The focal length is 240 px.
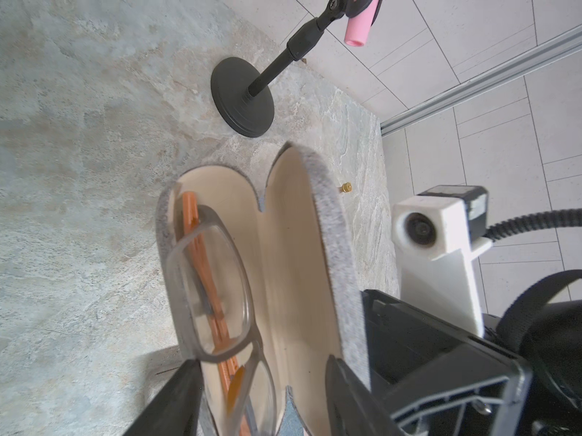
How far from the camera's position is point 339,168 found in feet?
1.863

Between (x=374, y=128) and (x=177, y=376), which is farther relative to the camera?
(x=374, y=128)

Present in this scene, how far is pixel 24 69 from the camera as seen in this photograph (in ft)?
0.666

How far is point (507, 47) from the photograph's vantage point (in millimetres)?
574

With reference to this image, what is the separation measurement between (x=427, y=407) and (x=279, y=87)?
1.546ft

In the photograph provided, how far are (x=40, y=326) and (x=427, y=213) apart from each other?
1.005 feet

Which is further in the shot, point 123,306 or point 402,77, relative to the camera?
point 402,77

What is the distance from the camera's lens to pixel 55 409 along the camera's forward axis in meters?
0.178

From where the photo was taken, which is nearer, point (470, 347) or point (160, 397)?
point (160, 397)

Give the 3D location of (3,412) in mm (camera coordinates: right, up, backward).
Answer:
(-222, -140, -157)

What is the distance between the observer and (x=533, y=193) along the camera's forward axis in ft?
1.964

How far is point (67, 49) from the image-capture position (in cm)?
22.9

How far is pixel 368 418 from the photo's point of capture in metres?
0.062

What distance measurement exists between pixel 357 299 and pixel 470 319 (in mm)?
101

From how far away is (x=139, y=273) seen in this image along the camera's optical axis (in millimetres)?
242

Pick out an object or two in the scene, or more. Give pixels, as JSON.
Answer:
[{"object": "grey fabric glasses case", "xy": [163, 233]}]

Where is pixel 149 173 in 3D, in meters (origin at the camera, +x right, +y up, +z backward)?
(-0.164, 0.048, -0.267)

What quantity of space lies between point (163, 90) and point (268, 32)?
0.261 meters
